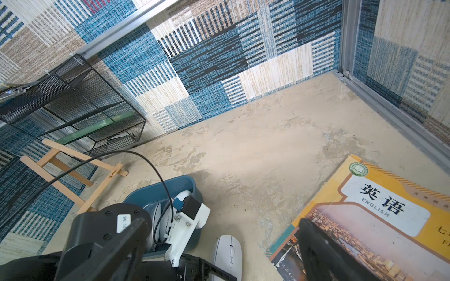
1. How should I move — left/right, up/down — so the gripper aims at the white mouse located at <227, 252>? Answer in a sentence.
In the plane normal to the approach direction, the tool must move to align with the white mouse located at <227, 252> by 7 millimeters right and 210 millimeters down.
